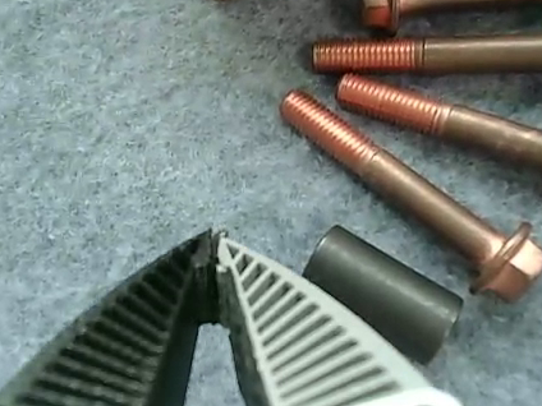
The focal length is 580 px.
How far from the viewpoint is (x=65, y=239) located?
16.8cm

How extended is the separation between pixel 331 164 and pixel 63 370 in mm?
90

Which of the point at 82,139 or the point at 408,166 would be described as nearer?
the point at 408,166

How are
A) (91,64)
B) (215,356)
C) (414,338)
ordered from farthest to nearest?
1. (91,64)
2. (215,356)
3. (414,338)

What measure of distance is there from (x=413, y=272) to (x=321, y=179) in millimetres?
36

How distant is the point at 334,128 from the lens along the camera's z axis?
0.149 metres

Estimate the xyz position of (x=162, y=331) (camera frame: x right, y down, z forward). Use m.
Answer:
(-0.019, 0.022, 0.100)

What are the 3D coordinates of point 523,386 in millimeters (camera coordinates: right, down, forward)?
(58, 42, 139)

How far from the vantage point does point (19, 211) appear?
17.2 centimetres

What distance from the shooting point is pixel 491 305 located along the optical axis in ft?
0.468

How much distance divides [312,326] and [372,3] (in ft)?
0.290

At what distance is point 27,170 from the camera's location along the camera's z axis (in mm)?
174

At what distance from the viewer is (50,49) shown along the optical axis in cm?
18.0

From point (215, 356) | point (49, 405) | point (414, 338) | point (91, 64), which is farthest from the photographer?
point (91, 64)

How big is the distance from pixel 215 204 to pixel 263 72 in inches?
1.61

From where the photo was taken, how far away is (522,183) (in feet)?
0.479

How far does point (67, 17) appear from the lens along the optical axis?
181 mm

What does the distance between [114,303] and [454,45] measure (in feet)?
0.338

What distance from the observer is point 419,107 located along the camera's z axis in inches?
5.72

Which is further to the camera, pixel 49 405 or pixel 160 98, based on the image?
pixel 160 98

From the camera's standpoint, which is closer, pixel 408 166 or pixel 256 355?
pixel 256 355

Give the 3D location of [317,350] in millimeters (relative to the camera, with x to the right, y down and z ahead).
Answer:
(7, 23, 94)
